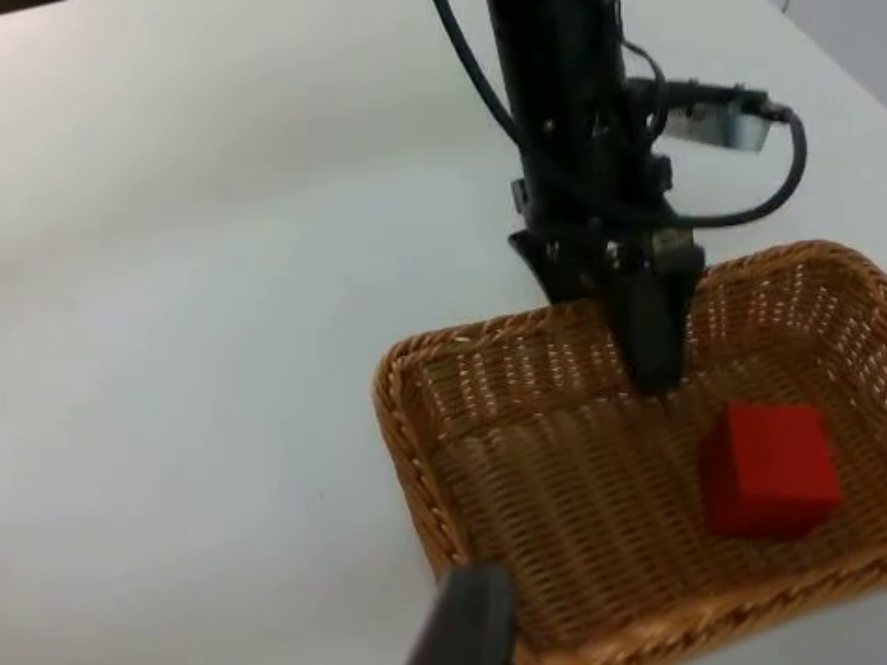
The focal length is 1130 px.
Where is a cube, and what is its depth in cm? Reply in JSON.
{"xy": [768, 468], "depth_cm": 54.0}
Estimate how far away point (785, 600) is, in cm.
50.9
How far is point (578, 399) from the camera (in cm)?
62.0
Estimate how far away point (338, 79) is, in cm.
78.9
